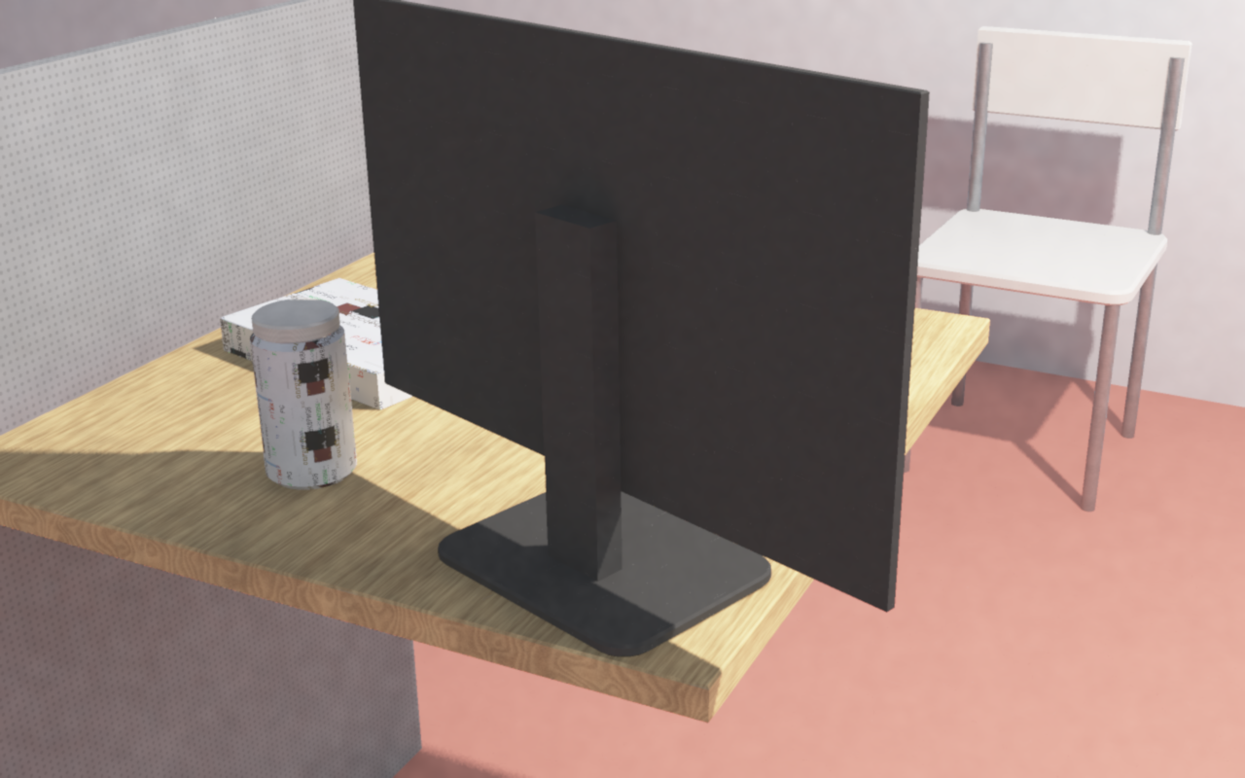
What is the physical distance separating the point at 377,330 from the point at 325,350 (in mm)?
286

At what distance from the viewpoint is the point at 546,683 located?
244.0 centimetres

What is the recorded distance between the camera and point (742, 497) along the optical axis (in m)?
1.003

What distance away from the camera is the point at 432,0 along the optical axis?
406.6 centimetres

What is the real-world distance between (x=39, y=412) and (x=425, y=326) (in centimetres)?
50.4

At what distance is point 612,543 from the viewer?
3.616 feet

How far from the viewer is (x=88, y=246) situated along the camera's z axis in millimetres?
1508

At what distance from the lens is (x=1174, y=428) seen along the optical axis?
130.02 inches

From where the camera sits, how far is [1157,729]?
2303 millimetres

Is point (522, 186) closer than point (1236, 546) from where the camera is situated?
Yes

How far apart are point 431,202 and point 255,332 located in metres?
0.191

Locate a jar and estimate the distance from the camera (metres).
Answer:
(302, 393), 1.227 metres

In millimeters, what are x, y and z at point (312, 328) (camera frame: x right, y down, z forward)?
(-250, -49, 1213)

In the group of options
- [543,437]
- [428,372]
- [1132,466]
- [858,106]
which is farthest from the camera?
[1132,466]

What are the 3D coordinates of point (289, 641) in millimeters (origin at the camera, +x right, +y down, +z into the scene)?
(-428, 325, 1930)

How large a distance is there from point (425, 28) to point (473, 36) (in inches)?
2.18

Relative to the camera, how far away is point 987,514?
294.7 centimetres

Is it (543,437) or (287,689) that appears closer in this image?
(543,437)
